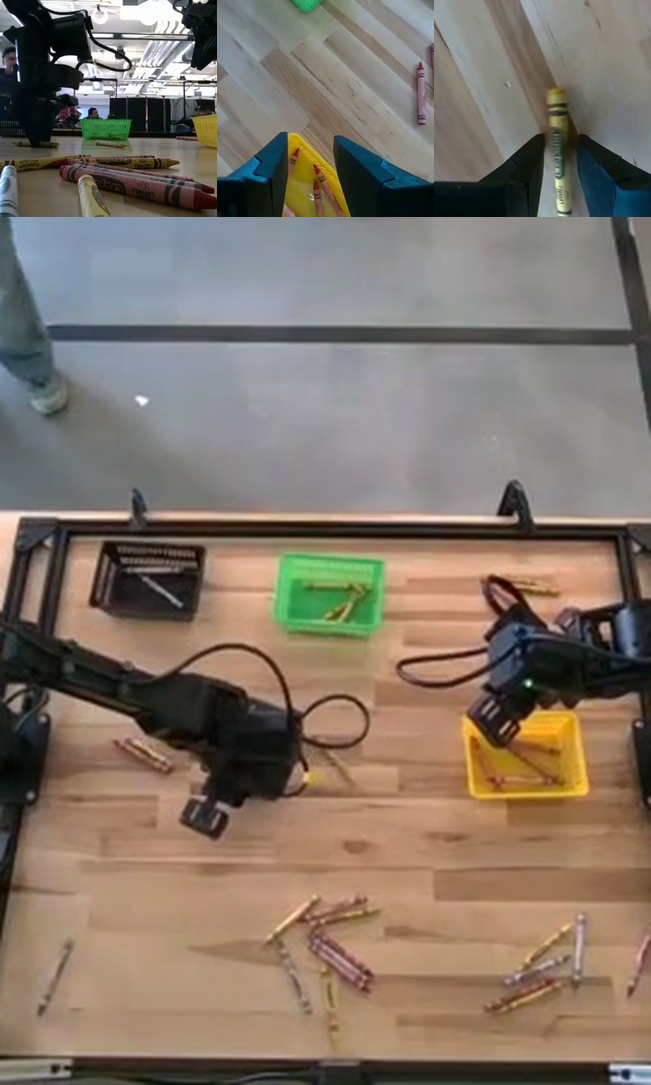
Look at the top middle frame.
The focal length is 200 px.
[request] How far is the yellow bin at pixel (x=308, y=181) from the tool's pointing line, up or down, in the wrist camera image?
[reply] 129 mm down
[request] With 270 mm more along my pointing direction, would I still be short of the yellow bin at pixel (x=308, y=181)? Reply YES or NO.
[reply] NO
